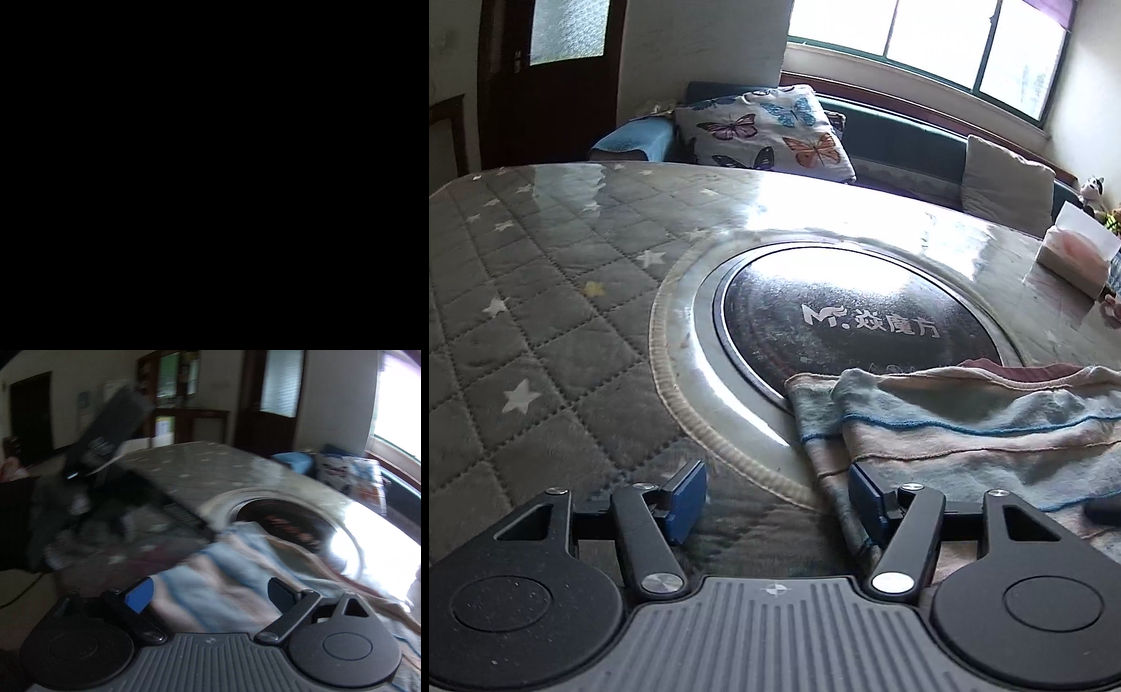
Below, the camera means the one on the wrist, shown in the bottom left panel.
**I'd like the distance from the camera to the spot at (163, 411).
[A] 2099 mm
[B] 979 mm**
A

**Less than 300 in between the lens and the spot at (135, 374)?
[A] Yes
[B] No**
A

